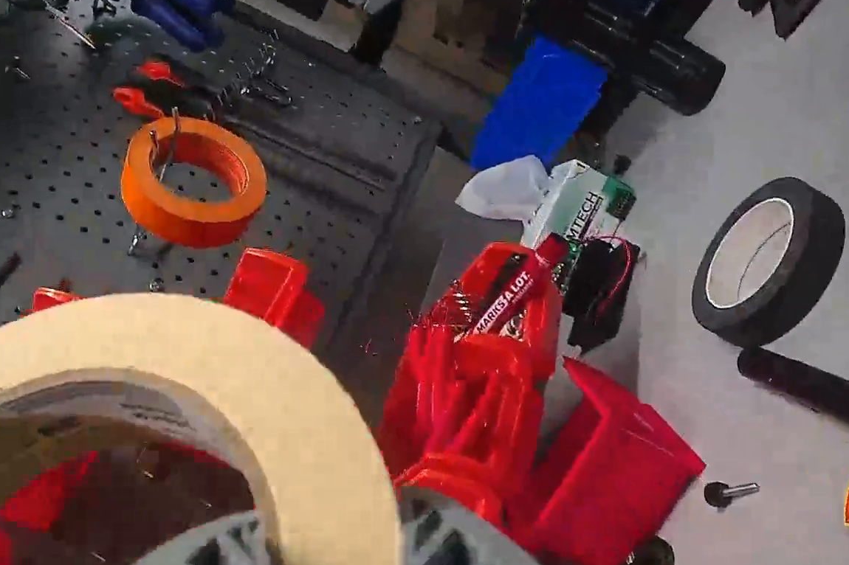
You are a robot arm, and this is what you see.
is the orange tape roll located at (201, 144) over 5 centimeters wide yes
